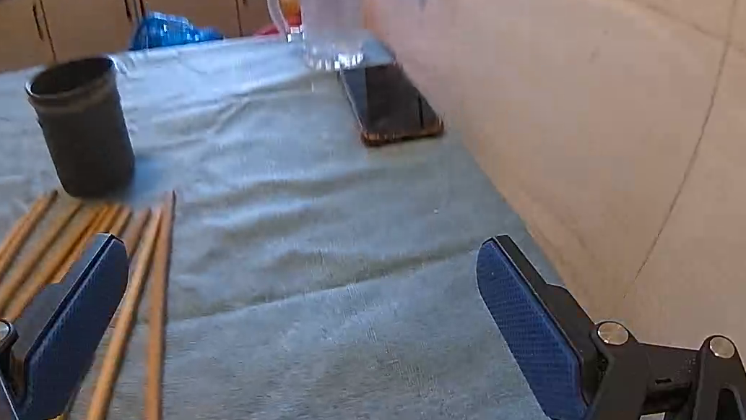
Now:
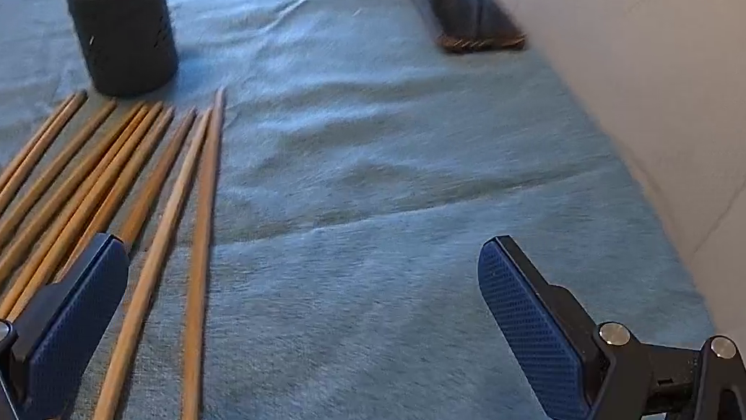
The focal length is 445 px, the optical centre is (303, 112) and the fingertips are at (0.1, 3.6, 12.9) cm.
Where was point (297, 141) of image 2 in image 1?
[234, 234]
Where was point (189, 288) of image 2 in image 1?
[149, 356]
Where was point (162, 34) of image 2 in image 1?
[119, 143]
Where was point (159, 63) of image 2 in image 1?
[118, 169]
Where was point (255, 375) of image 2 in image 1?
out of view
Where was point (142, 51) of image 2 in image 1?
[103, 158]
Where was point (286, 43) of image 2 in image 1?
[227, 145]
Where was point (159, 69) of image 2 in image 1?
[117, 173]
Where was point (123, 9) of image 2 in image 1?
[85, 122]
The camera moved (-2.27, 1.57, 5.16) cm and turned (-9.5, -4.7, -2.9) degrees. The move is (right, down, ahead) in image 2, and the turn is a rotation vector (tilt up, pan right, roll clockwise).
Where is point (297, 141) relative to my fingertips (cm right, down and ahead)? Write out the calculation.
Match in image 1: (234, 234)
Lens distortion: too large to triangulate
Depth ≈ 26.5 cm
Right of the camera = (x - centre x) · depth / focal length = (297 - 303) · 26.5 / 445 = -0.4 cm
Down from the camera = (y - centre y) · depth / focal length = (141 - 112) · 26.5 / 445 = 1.7 cm
Offset = (right, down, depth) - fingertips = (-0.4, 1.7, 26.5) - (0.1, 3.6, 12.9) = (-0.5, -1.9, 13.6) cm
Is that point where the fingertips would close? no
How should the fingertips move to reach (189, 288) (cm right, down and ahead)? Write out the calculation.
Match in image 1: (149, 356)
Lens distortion: too large to triangulate
Depth ≈ 18.5 cm
Right of the camera ≈ -5.2 cm
Down from the camera ≈ 8.0 cm
Offset = (right, down, depth) - fingertips = (-5.2, 8.0, 18.5) - (0.1, 3.6, 12.9) = (-5.3, 4.4, 5.6) cm
Is that point where the fingertips would close? no
